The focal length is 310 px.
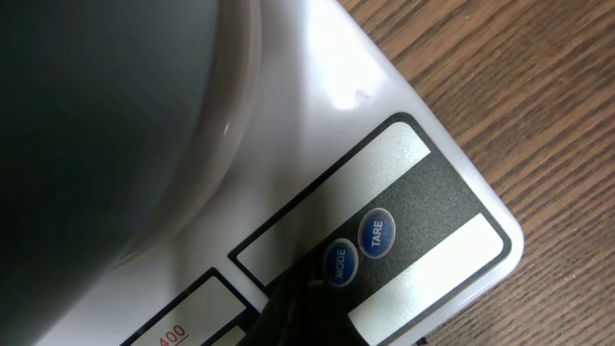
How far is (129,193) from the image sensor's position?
0.303ft

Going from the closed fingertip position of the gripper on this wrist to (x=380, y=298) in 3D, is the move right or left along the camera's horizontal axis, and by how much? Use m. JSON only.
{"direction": "right", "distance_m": 0.023}

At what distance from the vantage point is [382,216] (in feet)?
0.304

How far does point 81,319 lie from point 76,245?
2.6cm

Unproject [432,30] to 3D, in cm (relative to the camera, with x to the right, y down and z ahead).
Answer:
(4.2, -4.8, 10.5)

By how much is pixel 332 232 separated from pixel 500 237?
0.165 feet

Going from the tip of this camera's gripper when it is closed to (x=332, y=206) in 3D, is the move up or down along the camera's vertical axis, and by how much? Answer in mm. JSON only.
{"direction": "up", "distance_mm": 24}

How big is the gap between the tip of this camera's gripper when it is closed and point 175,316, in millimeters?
44

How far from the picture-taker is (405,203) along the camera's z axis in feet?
0.301

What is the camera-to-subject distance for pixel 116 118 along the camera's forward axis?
0.089 metres

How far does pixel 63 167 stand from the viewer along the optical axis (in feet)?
0.291

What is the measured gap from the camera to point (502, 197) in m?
0.106

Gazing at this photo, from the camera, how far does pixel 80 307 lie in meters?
0.098

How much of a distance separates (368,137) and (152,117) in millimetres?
63

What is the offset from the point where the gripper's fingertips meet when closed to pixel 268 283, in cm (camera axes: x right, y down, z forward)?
(-1.1, 0.0, 0.2)

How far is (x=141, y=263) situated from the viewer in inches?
3.79

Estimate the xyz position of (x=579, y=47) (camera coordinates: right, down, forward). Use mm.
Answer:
(88, -41, 100)

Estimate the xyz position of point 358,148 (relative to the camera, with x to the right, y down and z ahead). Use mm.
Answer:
(14, -7, 90)

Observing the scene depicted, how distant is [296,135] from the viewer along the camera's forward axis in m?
0.090

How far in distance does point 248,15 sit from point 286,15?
11 millimetres

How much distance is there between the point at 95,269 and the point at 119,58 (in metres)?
0.064

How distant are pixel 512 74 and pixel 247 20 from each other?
8.7 cm
